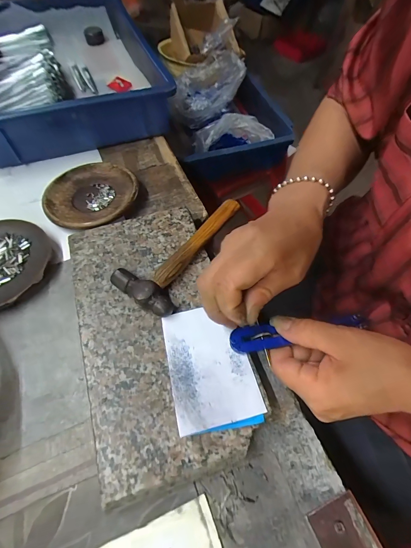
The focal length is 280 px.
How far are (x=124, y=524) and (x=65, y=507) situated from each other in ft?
0.15

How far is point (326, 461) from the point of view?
21.4 cm

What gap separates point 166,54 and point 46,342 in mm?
728

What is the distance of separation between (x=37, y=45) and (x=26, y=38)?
0.04 metres

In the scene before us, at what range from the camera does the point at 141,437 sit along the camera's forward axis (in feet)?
0.67

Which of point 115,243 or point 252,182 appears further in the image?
point 252,182

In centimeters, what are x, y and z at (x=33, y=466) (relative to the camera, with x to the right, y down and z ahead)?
(-13.2, 14.8, 21.7)

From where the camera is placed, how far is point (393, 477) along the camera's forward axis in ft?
0.98

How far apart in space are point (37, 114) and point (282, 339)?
39.9 cm

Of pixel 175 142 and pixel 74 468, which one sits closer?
pixel 74 468

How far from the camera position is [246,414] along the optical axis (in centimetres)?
20.6

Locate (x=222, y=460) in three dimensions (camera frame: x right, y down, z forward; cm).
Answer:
(1.2, 12.9, 19.5)

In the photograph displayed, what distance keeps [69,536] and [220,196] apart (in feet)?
2.06

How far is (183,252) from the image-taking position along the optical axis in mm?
271

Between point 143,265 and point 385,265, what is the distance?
0.21 meters

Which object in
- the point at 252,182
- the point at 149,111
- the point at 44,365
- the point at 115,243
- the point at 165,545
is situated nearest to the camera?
the point at 165,545

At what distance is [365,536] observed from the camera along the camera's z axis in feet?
0.62

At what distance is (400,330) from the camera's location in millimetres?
242

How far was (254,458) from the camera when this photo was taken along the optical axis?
217mm

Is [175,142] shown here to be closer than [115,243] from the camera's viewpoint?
No

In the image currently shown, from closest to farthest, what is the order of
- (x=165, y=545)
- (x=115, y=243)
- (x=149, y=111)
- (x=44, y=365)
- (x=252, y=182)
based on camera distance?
(x=165, y=545) → (x=44, y=365) → (x=115, y=243) → (x=149, y=111) → (x=252, y=182)

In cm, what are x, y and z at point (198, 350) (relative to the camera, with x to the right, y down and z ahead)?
(-0.6, 6.4, 23.6)

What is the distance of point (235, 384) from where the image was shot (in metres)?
0.22
